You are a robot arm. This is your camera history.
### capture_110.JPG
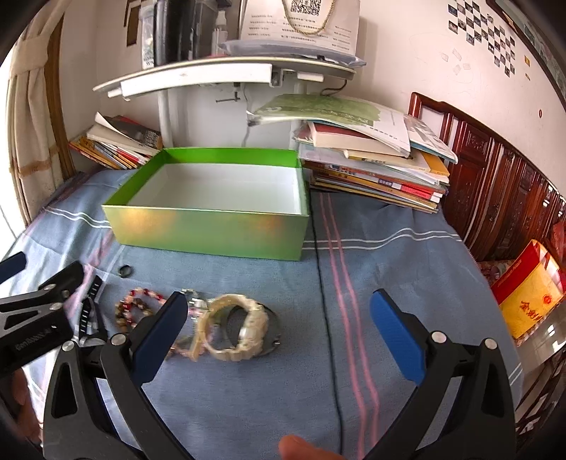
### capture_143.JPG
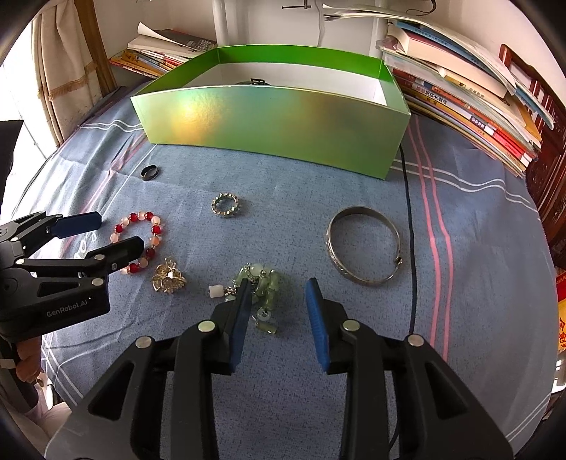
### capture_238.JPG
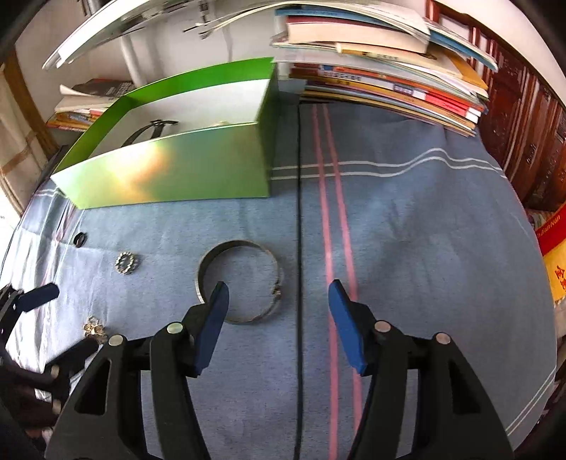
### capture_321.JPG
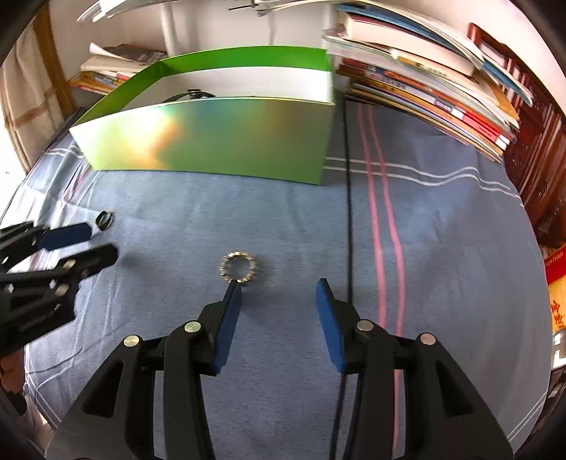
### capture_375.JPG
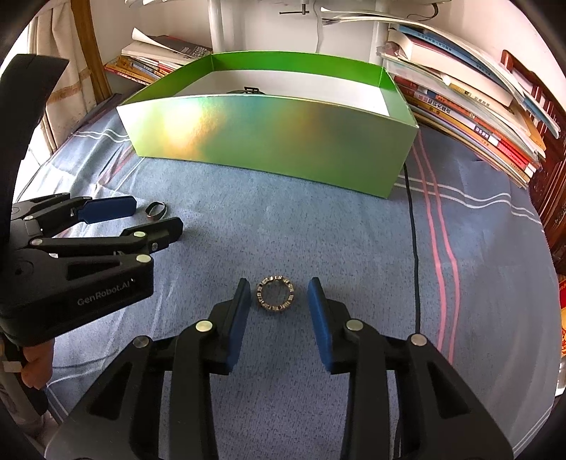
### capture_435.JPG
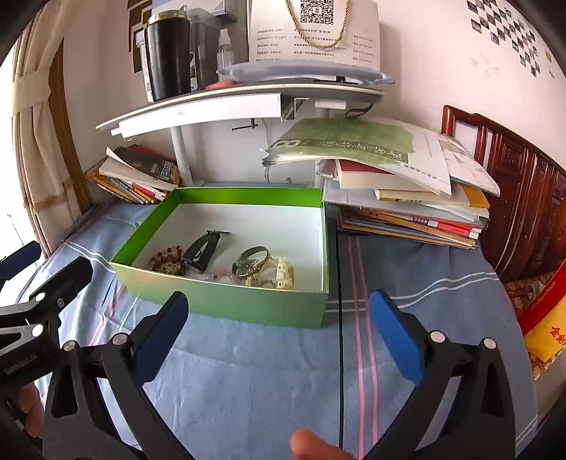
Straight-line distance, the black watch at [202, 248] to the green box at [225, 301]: five inches.
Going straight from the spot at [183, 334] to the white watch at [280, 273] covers six inches.
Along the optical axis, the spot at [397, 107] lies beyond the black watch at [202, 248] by four inches.
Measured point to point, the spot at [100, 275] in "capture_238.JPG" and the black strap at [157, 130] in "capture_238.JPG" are eight inches apart.
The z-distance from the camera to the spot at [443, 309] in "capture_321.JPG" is five inches.
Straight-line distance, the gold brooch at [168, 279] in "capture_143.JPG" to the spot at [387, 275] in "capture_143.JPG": six inches.
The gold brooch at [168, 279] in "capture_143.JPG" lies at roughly five inches from the camera.
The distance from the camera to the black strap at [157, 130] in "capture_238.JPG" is ten inches.
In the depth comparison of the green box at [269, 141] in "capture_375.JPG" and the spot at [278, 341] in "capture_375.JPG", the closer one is the spot at [278, 341] in "capture_375.JPG".
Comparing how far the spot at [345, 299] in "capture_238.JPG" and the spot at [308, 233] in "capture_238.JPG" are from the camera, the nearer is the spot at [345, 299] in "capture_238.JPG".
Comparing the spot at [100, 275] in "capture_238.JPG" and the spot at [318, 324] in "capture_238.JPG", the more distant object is the spot at [100, 275] in "capture_238.JPG".
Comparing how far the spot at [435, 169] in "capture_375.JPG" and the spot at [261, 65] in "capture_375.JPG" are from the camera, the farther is the spot at [261, 65] in "capture_375.JPG".
